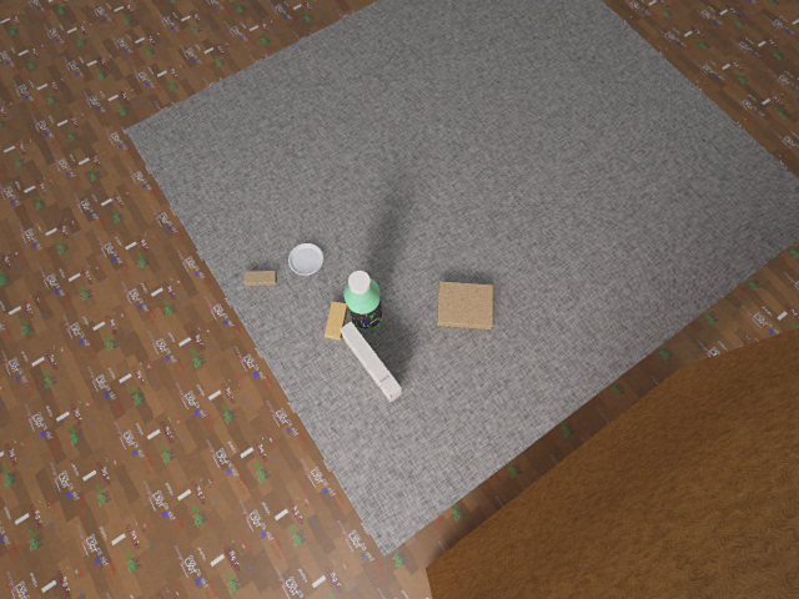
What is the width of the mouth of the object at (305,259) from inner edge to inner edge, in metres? 0.057
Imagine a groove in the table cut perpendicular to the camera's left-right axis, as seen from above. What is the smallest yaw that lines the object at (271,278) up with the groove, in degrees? 88
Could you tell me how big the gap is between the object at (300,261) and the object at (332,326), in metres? 0.066
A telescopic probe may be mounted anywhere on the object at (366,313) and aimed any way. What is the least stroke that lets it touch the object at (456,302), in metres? 0.094
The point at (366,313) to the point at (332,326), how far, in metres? 0.100
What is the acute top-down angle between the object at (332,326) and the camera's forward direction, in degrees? 10
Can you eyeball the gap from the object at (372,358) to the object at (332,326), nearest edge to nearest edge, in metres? 0.007
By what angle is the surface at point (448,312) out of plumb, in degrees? 90
